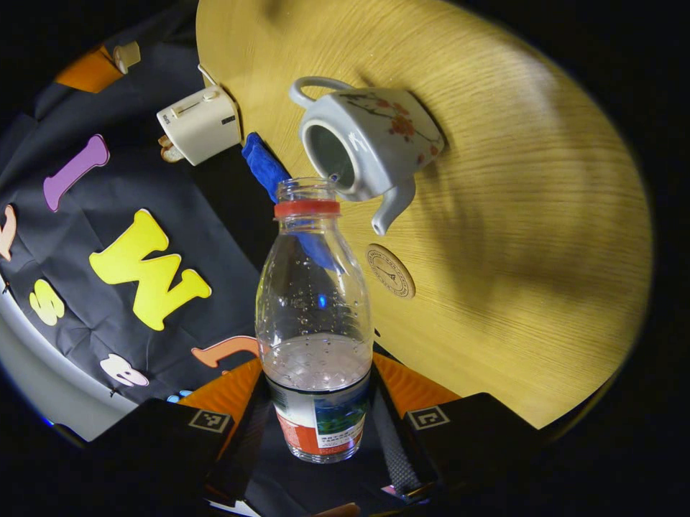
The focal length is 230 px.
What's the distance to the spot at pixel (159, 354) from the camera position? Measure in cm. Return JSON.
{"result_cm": 51}
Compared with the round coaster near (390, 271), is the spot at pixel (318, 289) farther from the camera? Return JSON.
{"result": false}
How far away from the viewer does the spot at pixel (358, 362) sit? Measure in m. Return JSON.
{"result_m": 0.09}
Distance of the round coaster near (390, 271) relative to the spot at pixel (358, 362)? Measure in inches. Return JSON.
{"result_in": 11}
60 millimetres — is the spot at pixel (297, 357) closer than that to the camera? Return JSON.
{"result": false}
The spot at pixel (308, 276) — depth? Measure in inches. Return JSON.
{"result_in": 4}
